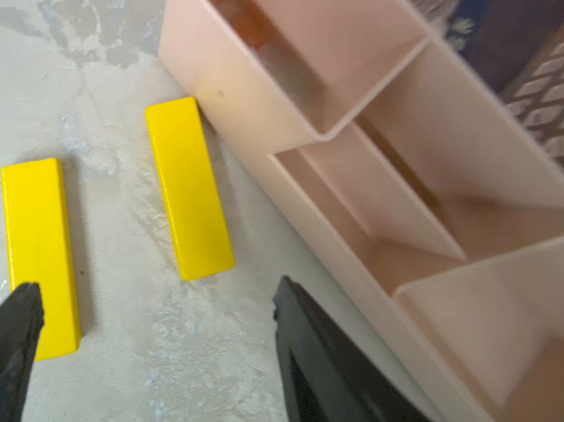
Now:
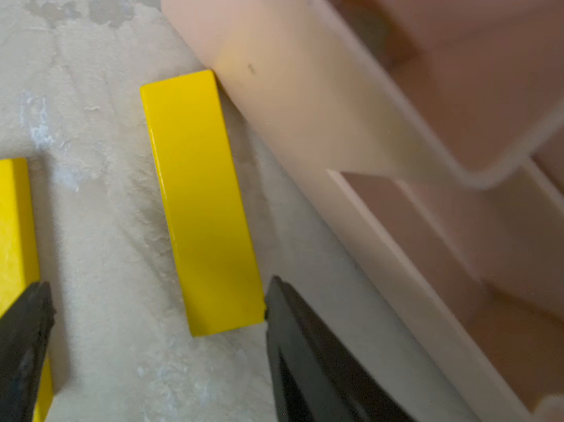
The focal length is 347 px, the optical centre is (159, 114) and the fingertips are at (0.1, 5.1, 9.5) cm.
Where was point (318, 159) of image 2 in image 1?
[261, 148]
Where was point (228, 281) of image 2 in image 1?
[206, 241]
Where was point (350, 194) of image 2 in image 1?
[281, 169]
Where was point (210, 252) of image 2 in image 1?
[194, 221]
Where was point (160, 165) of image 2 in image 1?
[158, 162]
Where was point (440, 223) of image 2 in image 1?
[343, 196]
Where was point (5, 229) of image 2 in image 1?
[50, 209]
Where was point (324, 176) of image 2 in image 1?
[266, 160]
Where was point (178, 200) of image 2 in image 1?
[172, 186]
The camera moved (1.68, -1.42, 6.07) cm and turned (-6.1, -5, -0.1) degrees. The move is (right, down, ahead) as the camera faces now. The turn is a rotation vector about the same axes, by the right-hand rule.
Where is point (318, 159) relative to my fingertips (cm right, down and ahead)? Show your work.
Same point in image 1: (261, 148)
Lens distortion: small
With the camera's turn undone = (261, 148) rotated by (6.1, 5, 0.1) degrees = (294, 112)
Disparity in y = 112 - 159 = -47 px
Pixels from centre = 112 - 114 = -2 px
Depth = (focal length * move down - pixels from centre * move ahead) / disparity = (347 * (-1.42) - (-2) * 6.07) / (-47) = (-492.74 - (-12.14)) / (-47) = -480.6 / (-47) = 10.2 cm
Right of the camera = (x - centre x) * depth / focal length = (318 - 159) * 10.2 / 347 = 4.7 cm
Down from the camera = (y - centre y) * depth / focal length = (159 - 114) * 10.2 / 347 = 1.3 cm
From the fingertips = (right, down, depth) - fingertips = (4.7, 1.3, 10.2) - (0.1, 5.1, 9.5) = (4.6, -3.8, 0.7) cm
If I closed now, would that point be between the fingertips? no
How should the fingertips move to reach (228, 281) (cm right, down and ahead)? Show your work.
Same point in image 1: (206, 241)
Lens distortion: small
With the camera's turn undone = (206, 241) rotated by (6.1, 5, 0.1) degrees = (235, 202)
Disparity in y = 202 - 281 = -79 px
Pixels from centre = 202 - 114 = 88 px
Depth = (focal length * move down - pixels from centre * move ahead) / disparity = (347 * (-1.42) - 88 * 6.07) / (-79) = (-492.74 - 534.16) / (-79) = -1026.9 / (-79) = 13.0 cm
Right of the camera ≈ 2.6 cm
Down from the camera ≈ 5.8 cm
From the fingertips = (right, down, depth) - fingertips = (2.6, 5.8, 13.0) - (0.1, 5.1, 9.5) = (2.5, 0.7, 3.5) cm
If I closed now, would that point be between the fingertips? no
